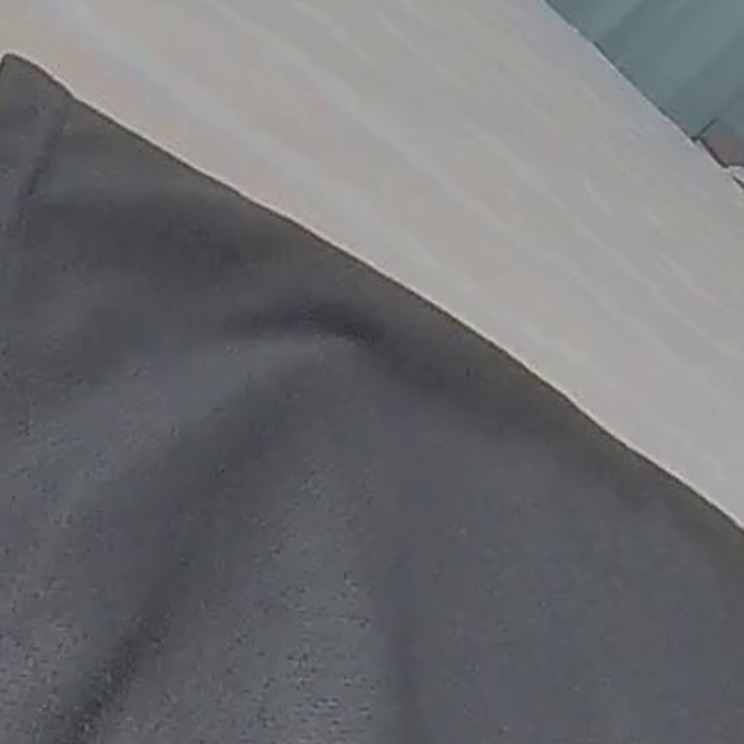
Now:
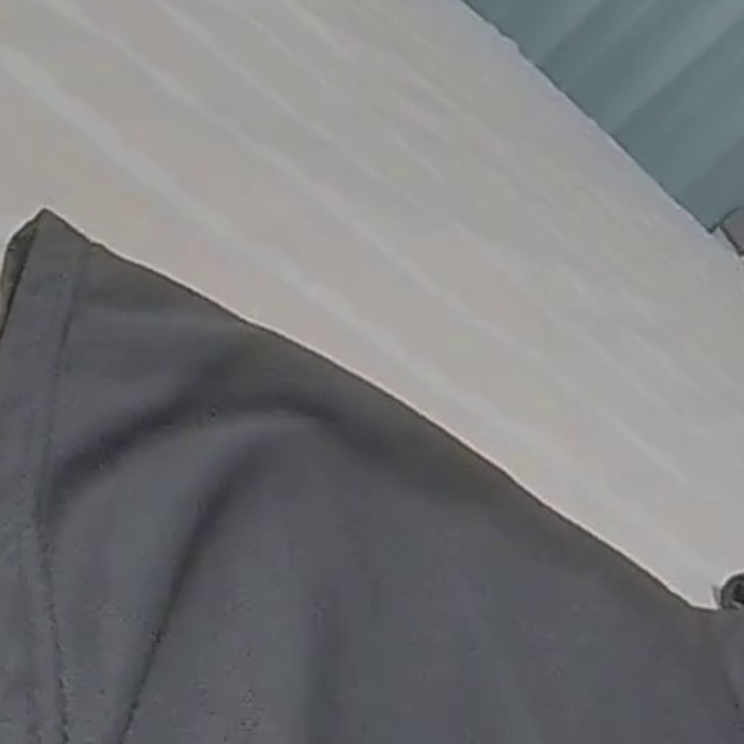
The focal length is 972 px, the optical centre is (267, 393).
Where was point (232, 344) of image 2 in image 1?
[241, 234]
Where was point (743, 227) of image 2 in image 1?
[723, 137]
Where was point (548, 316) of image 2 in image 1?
[571, 223]
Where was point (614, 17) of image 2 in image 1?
out of view
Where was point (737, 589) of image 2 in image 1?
out of view
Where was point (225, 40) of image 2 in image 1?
out of view
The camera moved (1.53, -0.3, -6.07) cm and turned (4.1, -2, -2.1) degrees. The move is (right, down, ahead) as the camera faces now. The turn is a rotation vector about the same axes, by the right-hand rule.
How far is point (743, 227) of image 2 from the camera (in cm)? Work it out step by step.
Same point in image 1: (723, 137)
Lens distortion: too large to triangulate
Estimated depth ~ 186.2 cm
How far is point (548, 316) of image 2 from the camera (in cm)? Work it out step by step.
Same point in image 1: (571, 223)
Lens distortion: too large to triangulate
Estimated depth ~ 55.5 cm
